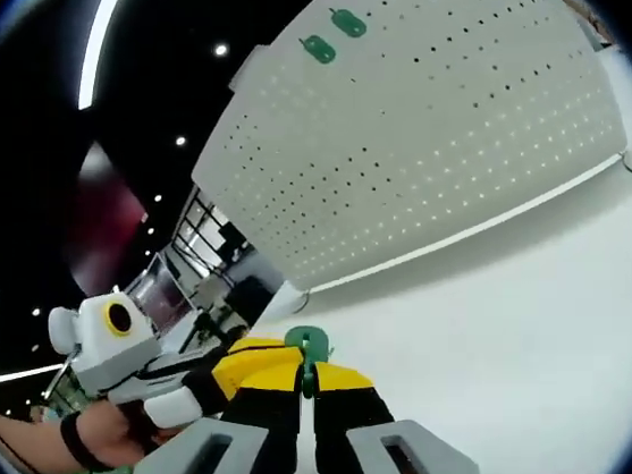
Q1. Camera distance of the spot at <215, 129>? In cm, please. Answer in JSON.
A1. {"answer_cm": 36.1}

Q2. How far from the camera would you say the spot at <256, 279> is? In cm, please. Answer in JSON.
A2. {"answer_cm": 255.8}

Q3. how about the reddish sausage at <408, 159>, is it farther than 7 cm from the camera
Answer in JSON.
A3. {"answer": null}

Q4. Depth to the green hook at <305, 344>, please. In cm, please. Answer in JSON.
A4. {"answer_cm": 12.2}

